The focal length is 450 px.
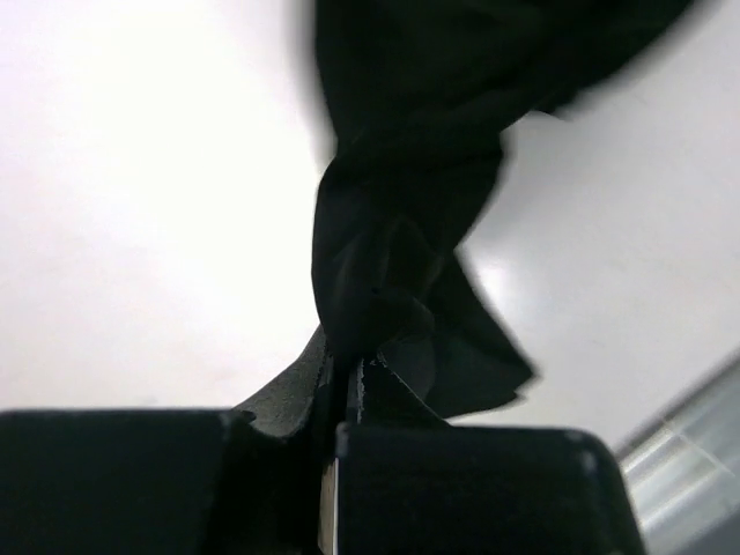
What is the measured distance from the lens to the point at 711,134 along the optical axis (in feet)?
0.93

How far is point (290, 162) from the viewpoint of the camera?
314mm

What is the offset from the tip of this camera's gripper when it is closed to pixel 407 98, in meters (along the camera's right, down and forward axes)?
(0.029, -0.126, 0.121)

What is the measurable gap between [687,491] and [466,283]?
24.7 centimetres

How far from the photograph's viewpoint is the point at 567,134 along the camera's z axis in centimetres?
29.1

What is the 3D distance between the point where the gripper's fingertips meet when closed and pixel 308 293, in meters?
0.20

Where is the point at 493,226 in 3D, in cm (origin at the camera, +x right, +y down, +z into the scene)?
(8.6, -3.8, 31.3)

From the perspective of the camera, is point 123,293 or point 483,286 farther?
point 123,293

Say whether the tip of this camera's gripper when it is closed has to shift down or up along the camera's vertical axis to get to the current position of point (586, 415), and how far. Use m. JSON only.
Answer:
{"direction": "down", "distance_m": 0.087}

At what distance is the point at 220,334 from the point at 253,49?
0.21m

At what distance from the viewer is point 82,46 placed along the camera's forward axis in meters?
0.31

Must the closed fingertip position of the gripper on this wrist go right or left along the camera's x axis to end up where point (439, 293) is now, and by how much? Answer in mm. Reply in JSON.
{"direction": "right", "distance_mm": 55}

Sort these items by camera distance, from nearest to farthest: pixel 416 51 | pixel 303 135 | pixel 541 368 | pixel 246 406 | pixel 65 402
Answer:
pixel 246 406 → pixel 416 51 → pixel 303 135 → pixel 541 368 → pixel 65 402

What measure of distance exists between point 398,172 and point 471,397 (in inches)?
6.80

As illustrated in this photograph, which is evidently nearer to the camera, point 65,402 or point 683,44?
point 683,44

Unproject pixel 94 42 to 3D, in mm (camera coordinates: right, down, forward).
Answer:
(-187, -163, 305)

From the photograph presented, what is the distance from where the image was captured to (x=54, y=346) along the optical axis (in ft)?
1.25

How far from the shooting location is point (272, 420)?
72mm

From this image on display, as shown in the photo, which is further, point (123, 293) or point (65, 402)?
point (65, 402)

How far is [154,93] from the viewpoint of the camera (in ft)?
1.02

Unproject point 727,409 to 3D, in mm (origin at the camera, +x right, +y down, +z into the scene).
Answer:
(267, 96, 332)

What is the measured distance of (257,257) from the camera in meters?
0.34

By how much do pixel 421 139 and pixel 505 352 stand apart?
0.17 m

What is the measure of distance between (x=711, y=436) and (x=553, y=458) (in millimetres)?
408

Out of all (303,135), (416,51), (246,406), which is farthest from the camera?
(303,135)

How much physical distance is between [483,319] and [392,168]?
12.9 centimetres

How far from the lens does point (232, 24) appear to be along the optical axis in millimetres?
292
